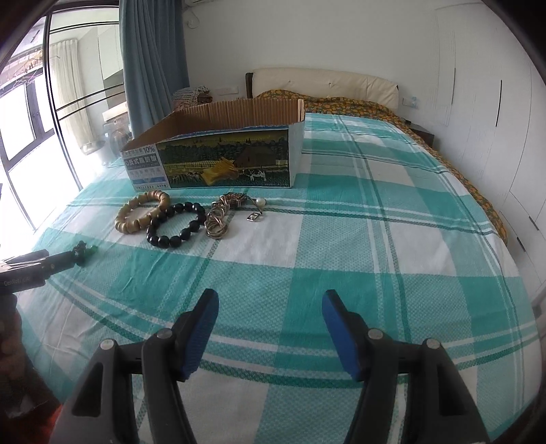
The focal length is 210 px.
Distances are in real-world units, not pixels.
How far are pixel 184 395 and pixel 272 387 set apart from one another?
0.059 meters

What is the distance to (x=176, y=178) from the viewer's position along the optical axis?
0.280m

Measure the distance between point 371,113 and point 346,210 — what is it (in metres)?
2.058

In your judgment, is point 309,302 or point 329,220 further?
point 329,220

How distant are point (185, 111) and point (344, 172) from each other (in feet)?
1.164

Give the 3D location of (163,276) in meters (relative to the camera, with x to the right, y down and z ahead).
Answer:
(-0.099, 0.037, 0.177)

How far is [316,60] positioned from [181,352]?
2.580 metres

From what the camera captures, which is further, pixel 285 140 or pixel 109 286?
pixel 285 140

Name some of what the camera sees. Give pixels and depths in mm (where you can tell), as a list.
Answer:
- box (225, 160): 251 mm
- cord necklace (83, 251)
- bed (392, 239): 192 mm

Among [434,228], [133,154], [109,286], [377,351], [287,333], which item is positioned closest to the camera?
[377,351]

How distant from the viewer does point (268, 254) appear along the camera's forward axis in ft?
0.623

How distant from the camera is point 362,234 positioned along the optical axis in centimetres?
20.0

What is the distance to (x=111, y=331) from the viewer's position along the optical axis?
0.432ft

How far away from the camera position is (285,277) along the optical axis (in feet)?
0.559

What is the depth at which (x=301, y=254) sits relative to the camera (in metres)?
0.188

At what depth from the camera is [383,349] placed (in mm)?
62

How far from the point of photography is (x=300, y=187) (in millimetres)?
269

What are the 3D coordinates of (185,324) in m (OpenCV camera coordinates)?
(-0.036, 0.038, 0.079)
